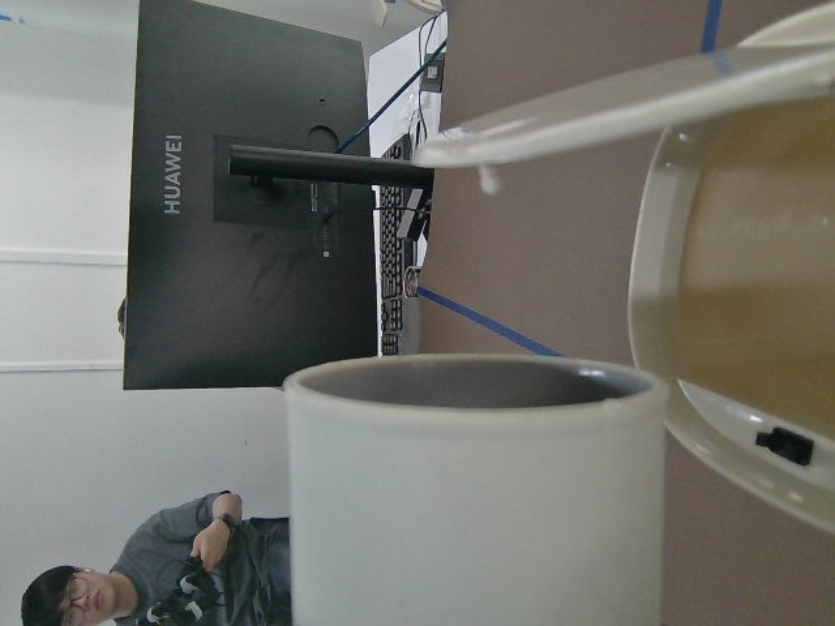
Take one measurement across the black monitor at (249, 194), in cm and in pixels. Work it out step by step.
True size ≈ 31.2 cm
Endpoints: (131, 194), (371, 194)
Apparent size = 371 − 131 = 240 px
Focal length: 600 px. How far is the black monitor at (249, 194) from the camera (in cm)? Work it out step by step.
Depth = focal length × true size / apparent size = 600 × 31.2 / 240 = 78.0 cm
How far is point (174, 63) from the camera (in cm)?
79.3
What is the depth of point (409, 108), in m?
1.057
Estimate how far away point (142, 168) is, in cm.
75.2
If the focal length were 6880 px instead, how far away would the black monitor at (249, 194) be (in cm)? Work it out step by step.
Depth = focal length × true size / apparent size = 6880 × 31.2 / 240 = 894.4 cm
